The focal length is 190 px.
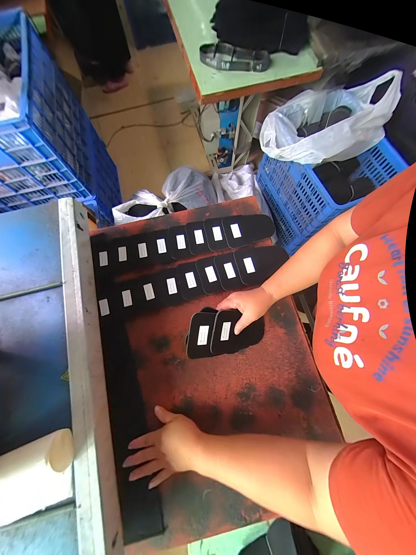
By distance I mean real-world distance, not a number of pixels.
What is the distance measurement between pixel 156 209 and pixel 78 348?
852 millimetres

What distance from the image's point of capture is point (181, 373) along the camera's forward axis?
1.418ft

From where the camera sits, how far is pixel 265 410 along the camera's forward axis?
0.409 metres

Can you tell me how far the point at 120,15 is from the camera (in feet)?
4.195

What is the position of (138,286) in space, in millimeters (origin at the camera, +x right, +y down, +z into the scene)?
(-175, 22, 472)

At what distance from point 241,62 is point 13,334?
1.106m

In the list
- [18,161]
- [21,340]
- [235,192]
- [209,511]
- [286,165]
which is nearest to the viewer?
[21,340]

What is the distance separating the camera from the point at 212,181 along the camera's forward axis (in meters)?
1.285

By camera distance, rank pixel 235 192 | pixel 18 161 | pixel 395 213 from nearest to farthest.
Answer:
pixel 395 213 → pixel 18 161 → pixel 235 192

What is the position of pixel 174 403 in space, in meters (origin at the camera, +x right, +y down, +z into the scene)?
(-0.074, 0.278, 0.415)

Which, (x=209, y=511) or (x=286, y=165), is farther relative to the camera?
(x=286, y=165)

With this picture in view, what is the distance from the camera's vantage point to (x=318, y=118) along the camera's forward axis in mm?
952

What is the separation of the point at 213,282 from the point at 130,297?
208mm

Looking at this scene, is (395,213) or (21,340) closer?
(395,213)

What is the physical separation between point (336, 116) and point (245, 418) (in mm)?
1316

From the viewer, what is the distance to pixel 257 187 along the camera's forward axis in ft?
4.178

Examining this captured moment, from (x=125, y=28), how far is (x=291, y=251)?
1.960m

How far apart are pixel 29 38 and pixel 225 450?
4.979 feet

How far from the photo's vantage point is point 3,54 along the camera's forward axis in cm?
79.7

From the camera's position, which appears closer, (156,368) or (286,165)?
(156,368)

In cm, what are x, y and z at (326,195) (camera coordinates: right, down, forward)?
(50.4, -35.0, 79.8)

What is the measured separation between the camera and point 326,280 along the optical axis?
1.025 feet

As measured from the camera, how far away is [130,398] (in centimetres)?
41.7
